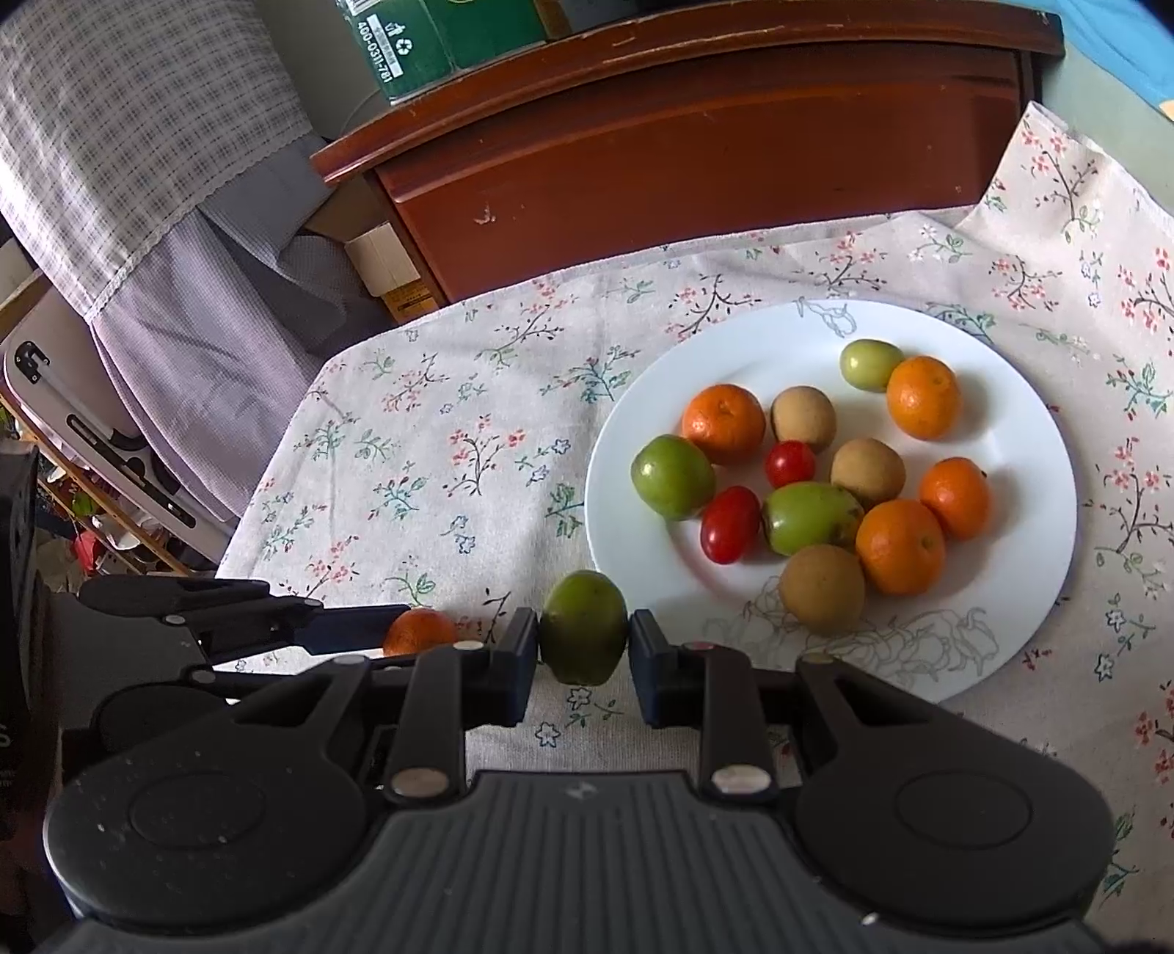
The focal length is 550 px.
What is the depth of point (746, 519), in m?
0.184
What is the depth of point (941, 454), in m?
0.186
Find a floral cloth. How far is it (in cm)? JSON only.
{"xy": [425, 475], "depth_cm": 29.5}
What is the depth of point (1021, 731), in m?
0.119
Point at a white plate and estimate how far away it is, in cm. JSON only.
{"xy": [943, 641], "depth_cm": 14.0}
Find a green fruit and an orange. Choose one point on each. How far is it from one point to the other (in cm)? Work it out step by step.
Green fruit: at (585, 614), depth ≈ 13.8 cm
Orange: at (899, 538), depth ≈ 14.7 cm
Offset across the image ≈ 9.8 cm
Depth offset = 14.7 - 13.8 = 0.9 cm
Distance = √(offset across the image² + depth offset²) = √(9.8² + 0.9²) = 9.8 cm
